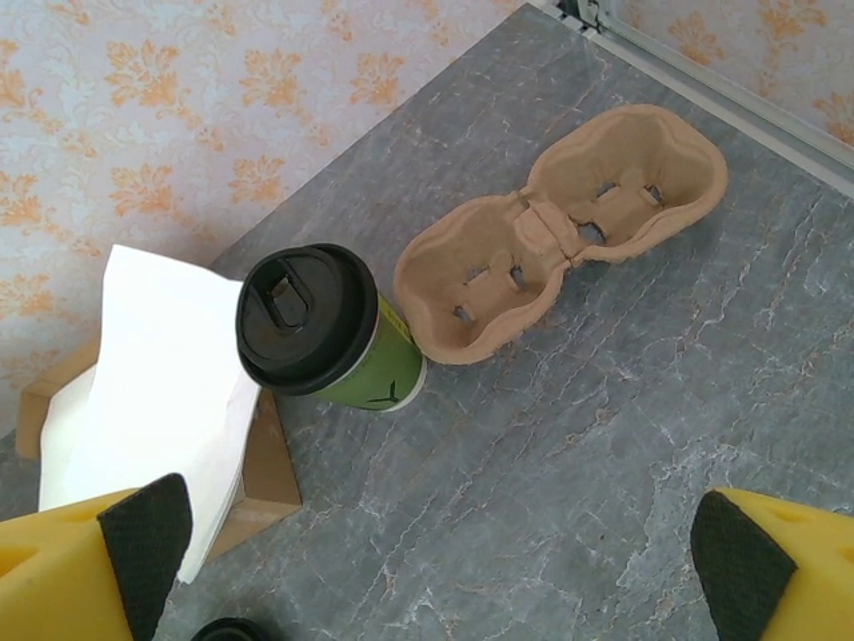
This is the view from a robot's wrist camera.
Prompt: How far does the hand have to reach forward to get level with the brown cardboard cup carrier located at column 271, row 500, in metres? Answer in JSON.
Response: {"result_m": 0.187}

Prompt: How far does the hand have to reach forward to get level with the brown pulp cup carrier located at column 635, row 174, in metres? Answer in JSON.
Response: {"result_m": 0.300}

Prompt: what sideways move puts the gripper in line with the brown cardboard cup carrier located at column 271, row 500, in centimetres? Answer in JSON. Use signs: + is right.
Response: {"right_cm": -10.7}

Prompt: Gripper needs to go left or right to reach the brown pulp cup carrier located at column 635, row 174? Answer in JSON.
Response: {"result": "right"}

